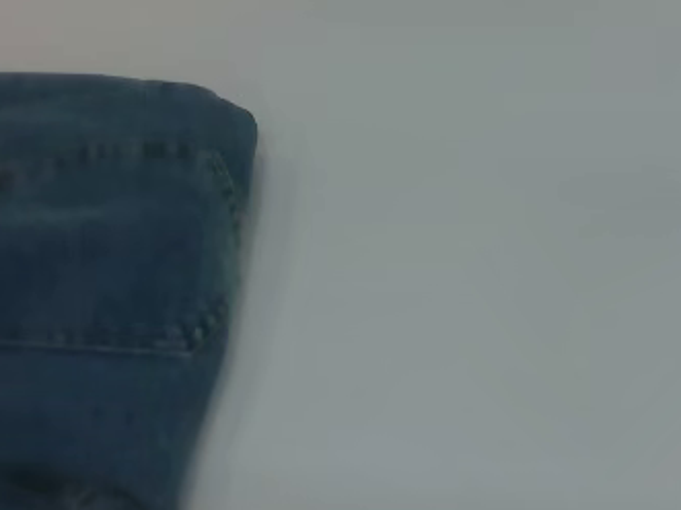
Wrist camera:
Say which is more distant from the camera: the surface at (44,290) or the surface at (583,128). The surface at (583,128).
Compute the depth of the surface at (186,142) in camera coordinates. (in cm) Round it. ~61 cm.
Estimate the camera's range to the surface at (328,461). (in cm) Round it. ~51 cm.
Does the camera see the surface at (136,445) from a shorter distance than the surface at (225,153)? Yes.
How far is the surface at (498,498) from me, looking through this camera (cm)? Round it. ~49 cm.
